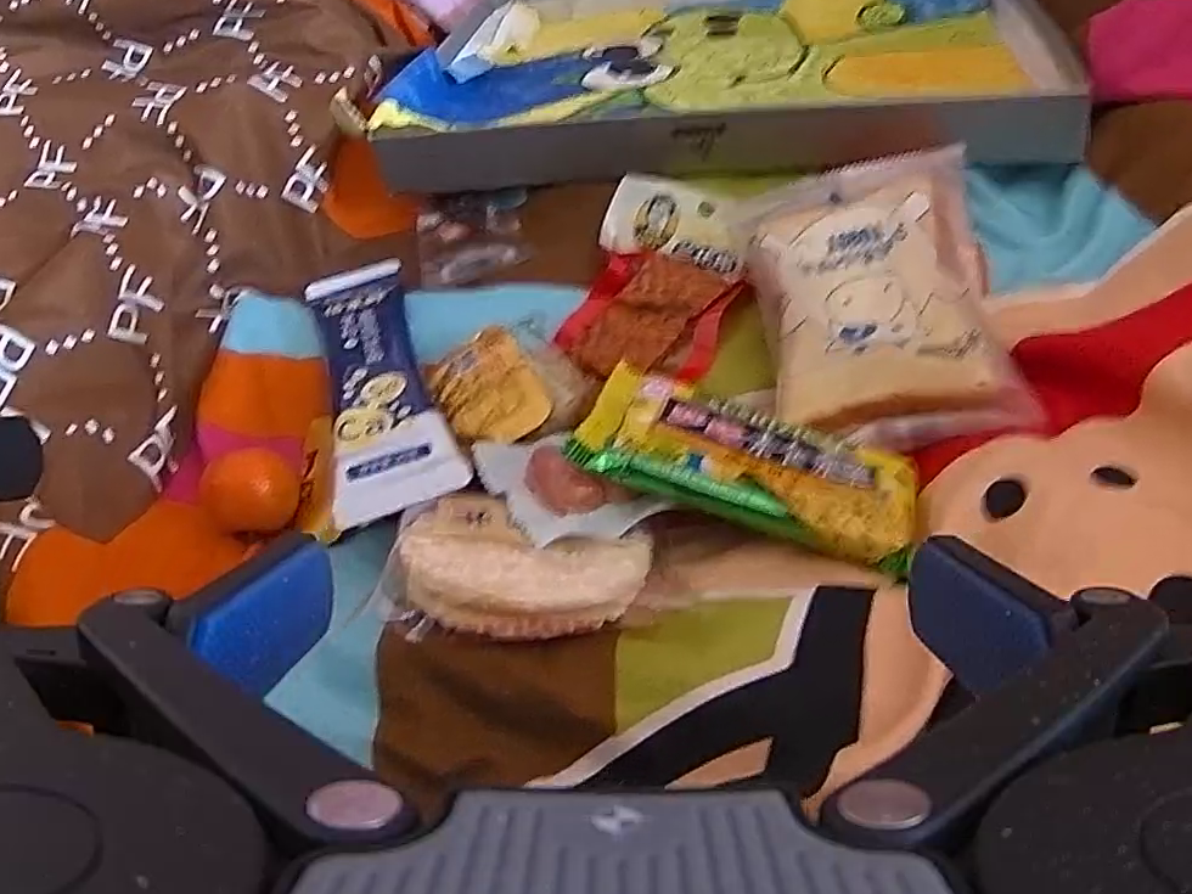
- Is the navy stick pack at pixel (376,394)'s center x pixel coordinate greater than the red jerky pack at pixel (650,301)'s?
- no
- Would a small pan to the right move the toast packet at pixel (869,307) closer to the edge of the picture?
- no
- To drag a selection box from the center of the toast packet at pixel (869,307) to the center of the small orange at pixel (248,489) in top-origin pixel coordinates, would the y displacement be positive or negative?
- positive
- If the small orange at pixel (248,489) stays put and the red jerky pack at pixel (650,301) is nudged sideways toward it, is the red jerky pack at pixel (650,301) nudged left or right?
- left
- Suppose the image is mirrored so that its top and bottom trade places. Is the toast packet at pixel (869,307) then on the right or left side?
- right
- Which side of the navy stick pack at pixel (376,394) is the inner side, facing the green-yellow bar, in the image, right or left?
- right
